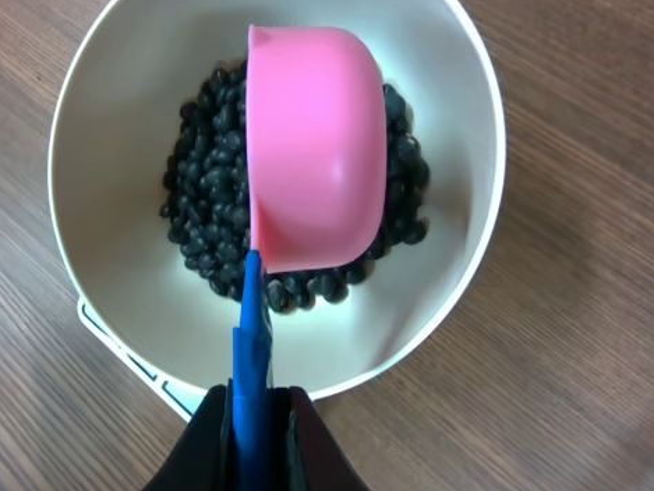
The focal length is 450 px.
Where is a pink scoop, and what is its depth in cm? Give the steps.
Location: (315, 110)
Opposite edges: (247, 149), (385, 149)
Span in pixels = 385 - 247 = 138 px
Real span ~ 3.8 cm
Distance from the camera = focal length * real span / span in pixels = 450 * 3.8 / 138 = 12.4 cm
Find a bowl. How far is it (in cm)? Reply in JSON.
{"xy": [161, 36], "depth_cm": 19.3}
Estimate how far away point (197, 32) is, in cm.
19.9
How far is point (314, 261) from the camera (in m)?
0.13
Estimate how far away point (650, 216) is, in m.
0.20
